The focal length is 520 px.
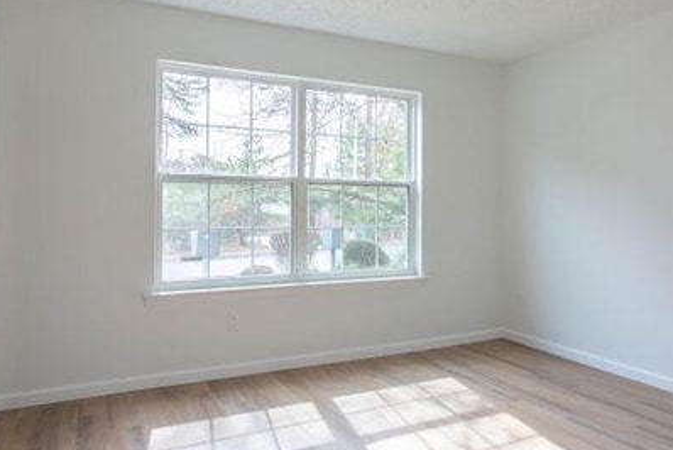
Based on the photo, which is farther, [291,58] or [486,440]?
[291,58]

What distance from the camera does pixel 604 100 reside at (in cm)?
389

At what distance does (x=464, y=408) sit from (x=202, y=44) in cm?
298

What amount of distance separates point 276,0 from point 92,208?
180cm

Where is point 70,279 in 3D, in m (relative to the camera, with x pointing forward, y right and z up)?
(3.39, -1.67, -0.34)

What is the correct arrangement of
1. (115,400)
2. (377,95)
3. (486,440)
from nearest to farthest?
(486,440) → (115,400) → (377,95)

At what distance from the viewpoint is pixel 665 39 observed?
3433mm

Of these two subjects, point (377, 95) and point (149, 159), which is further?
point (377, 95)

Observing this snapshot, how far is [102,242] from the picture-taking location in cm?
346

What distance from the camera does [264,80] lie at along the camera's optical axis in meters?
3.98

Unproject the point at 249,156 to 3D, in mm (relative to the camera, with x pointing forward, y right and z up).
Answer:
(3926, -643, 517)

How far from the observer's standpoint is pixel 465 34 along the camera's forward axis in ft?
13.2

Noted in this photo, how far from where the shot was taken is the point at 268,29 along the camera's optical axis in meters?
3.87

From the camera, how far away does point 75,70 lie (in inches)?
132

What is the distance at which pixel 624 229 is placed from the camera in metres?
3.76

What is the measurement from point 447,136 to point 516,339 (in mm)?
1950

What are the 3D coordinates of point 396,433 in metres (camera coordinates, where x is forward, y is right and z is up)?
(2.87, 0.33, -1.13)

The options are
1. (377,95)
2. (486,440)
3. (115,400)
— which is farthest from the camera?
(377,95)

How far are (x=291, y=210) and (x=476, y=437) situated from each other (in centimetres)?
209

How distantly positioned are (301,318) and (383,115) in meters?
1.84

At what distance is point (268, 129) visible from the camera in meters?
4.00

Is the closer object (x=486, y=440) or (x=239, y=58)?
(x=486, y=440)

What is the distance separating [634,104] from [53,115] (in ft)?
12.9
